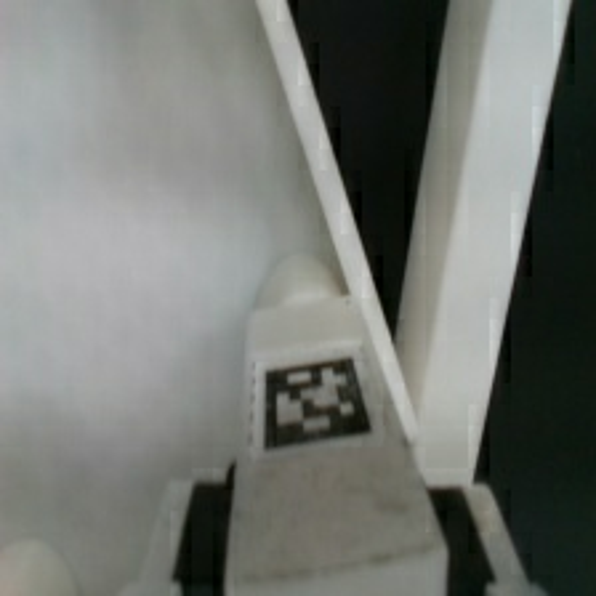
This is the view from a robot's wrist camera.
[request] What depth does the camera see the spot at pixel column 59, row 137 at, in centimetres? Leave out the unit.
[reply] 13.4
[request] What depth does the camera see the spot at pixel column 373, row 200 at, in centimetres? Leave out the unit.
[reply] 14.6
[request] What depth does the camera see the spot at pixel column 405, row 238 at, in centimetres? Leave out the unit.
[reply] 14.9
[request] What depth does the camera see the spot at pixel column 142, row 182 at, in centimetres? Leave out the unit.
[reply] 13.8
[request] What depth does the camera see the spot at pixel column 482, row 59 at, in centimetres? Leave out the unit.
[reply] 11.1
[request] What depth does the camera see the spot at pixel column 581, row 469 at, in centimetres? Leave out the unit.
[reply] 17.2
